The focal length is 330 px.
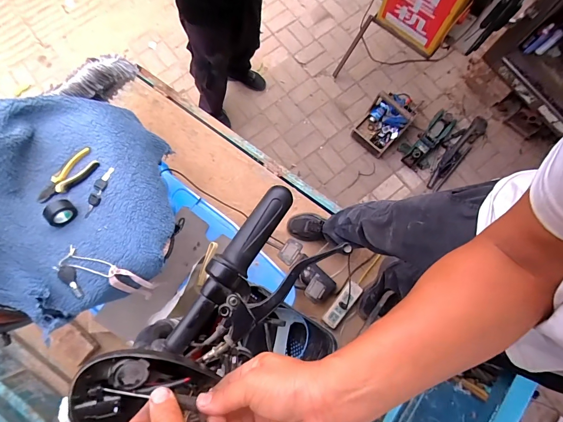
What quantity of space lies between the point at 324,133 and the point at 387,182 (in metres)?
0.463

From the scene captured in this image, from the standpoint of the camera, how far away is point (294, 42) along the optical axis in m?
1.998

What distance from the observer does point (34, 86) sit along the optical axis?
1.943 metres

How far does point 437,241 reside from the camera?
0.609 m

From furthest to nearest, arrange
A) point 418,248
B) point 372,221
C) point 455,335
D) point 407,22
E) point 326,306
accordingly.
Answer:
point 407,22
point 326,306
point 372,221
point 418,248
point 455,335

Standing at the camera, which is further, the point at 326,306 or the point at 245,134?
the point at 245,134

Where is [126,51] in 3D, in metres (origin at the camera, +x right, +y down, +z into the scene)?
(-0.913, -0.941, 1.951)

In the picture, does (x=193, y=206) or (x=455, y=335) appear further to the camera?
(x=193, y=206)

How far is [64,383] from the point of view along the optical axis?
3.751ft

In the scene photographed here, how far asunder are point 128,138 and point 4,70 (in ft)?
6.032

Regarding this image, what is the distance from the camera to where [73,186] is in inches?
28.61

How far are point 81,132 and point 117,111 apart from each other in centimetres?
10.1

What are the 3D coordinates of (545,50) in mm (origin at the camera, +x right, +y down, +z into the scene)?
(1372, -835, 1718)

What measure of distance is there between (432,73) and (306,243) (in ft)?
4.826

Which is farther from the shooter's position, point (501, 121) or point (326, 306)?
point (501, 121)

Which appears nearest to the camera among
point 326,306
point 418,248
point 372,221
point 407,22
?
point 418,248

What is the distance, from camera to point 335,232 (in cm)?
115.0

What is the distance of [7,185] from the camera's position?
69.4 cm

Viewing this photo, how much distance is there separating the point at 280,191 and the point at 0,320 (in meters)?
0.580

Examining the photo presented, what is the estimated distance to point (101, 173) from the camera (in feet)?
2.399

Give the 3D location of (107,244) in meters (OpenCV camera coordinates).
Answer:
(-0.369, 0.070, 0.702)

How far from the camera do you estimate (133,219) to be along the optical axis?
717mm

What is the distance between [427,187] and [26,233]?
6.038 ft
